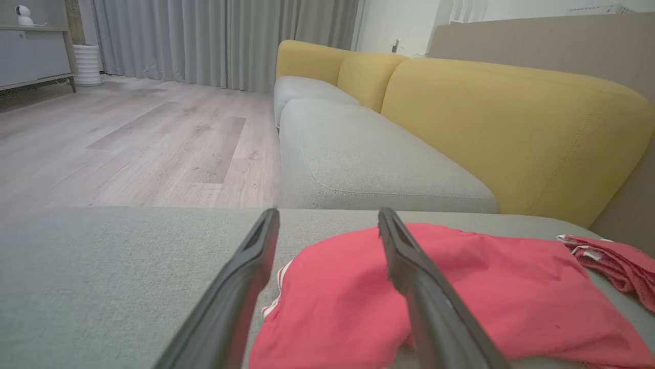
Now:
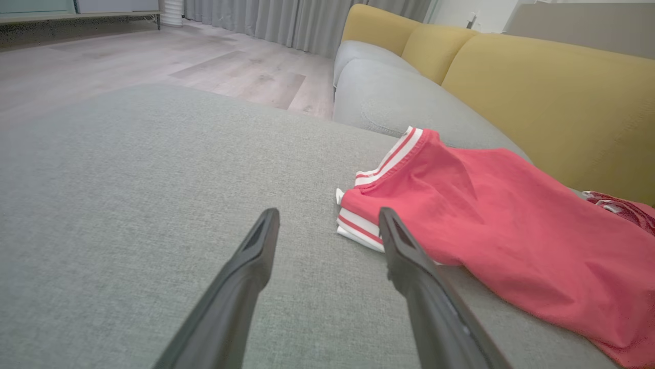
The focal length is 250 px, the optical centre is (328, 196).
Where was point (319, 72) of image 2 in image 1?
[259, 110]
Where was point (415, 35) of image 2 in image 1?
[346, 64]
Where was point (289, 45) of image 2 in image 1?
[224, 86]
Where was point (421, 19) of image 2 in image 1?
[349, 46]
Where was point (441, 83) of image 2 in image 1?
[380, 110]
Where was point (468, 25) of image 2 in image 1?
[393, 49]
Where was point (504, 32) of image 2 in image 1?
[428, 52]
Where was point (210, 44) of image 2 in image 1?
[135, 100]
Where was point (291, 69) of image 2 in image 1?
[230, 112]
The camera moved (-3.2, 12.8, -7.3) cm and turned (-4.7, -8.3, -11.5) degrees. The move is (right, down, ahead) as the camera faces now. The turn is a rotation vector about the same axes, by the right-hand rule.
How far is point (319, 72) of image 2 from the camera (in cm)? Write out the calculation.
Same point in image 1: (259, 110)
Lens distortion: small
Without the rotation = (259, 110) rotated by (4.7, 8.3, 11.5) degrees = (315, 80)
Parallax in y = 80 − 72 = 8 px, too small to triangulate
Depth ≈ 247.2 cm
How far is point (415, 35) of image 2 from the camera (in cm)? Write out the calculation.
Same point in image 1: (346, 64)
Lens distortion: small
Without the rotation = (346, 64) rotated by (4.7, 8.3, 11.5) degrees = (415, 43)
Parallax in y = 43 − 35 = 8 px, too small to triangulate
Depth ≈ 225.8 cm
